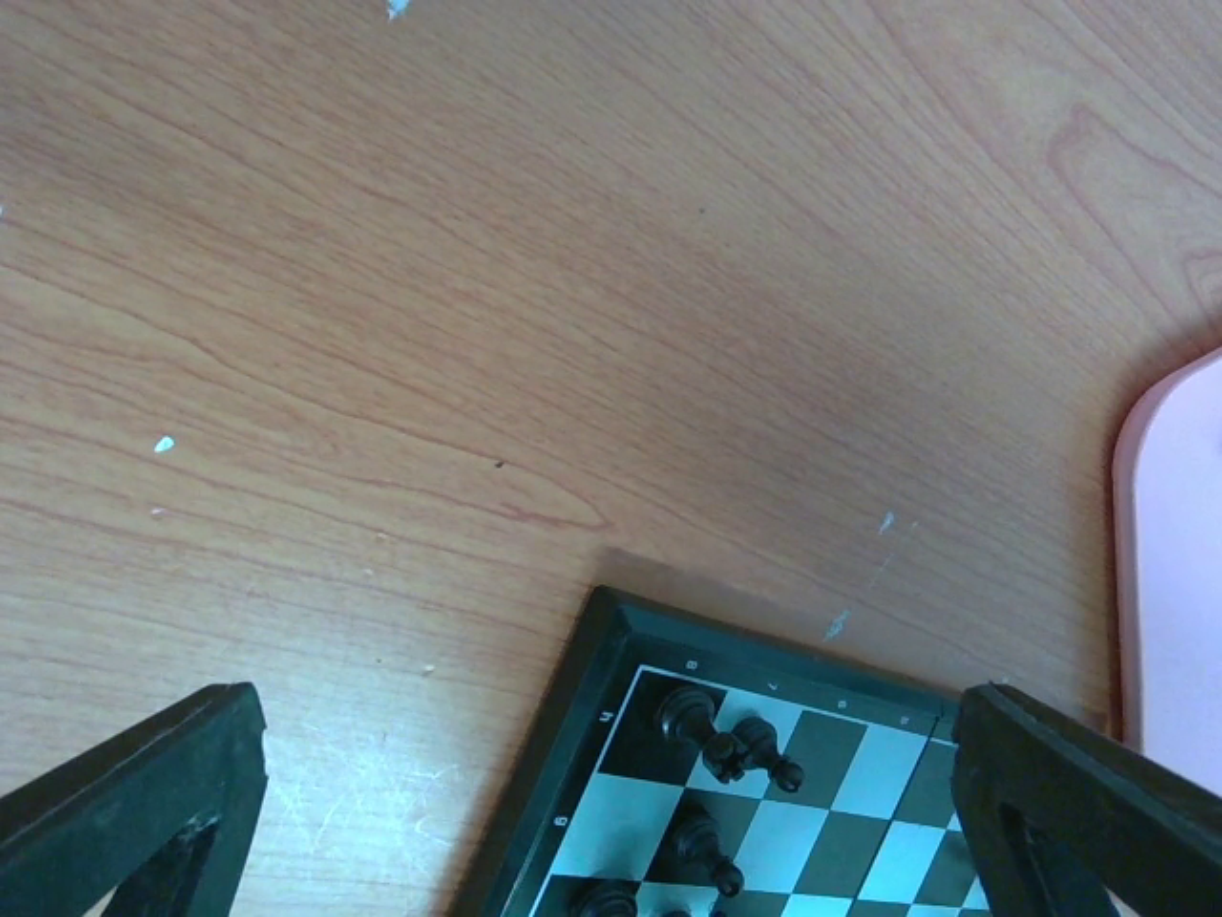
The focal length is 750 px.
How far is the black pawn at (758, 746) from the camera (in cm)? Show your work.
Physical size ~ 2.3 cm
Endpoints: (741, 721), (790, 791)
Size in pixels = sqrt((790 - 741)**2 + (791 - 721)**2) = 85 px
Depth = focal length * physical size / size in pixels = 750 * 2.3 / 85 = 20.3 cm
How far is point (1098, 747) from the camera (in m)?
0.072
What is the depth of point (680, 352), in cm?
20.5
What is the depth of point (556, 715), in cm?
20.4
